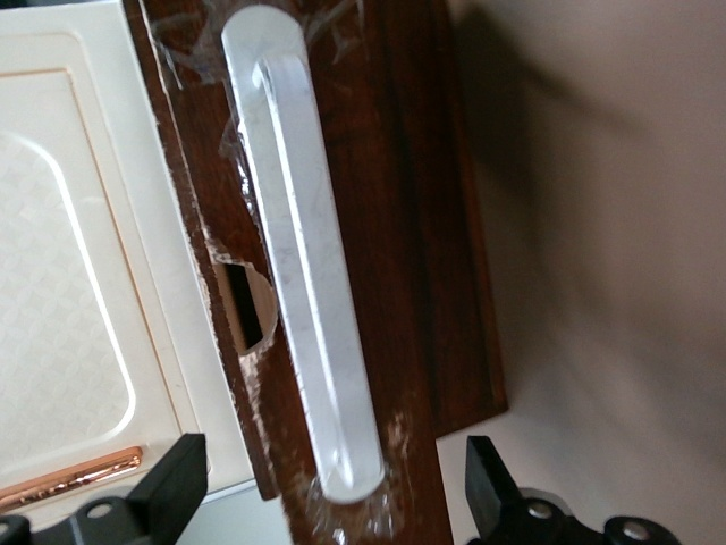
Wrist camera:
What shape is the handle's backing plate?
It is a long, narrow strip with rounded ends.
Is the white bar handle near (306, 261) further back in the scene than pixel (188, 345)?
nope
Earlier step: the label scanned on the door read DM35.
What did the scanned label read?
DM35
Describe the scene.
A long, pale metallic handle is fixed to a dark brown wooden panel, with bits of clear plastic film around it. A cream panel with copper-coloured trim is on the left, and a plain pale surface is on the right. Two black gripper fingers show at the bottom.
